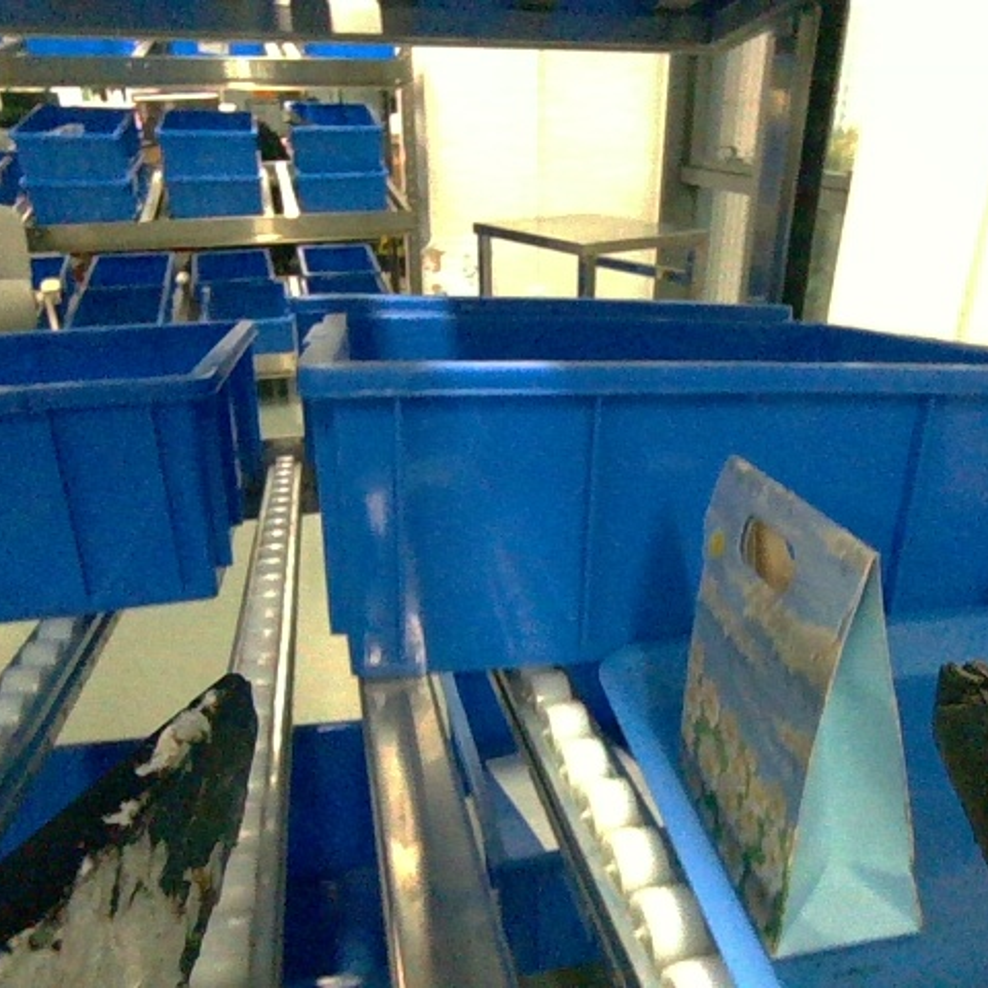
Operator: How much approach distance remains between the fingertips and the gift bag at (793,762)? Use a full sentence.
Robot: The along-axis distance from the fingertips to the gift bag at (793,762) works out to 12.3 centimeters.
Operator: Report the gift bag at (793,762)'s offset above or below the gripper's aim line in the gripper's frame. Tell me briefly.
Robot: The gripper should go 14.8 centimeters down.
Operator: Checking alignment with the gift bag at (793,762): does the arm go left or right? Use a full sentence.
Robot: Compared with the jaws, the gift bag at (793,762) is off to the right.
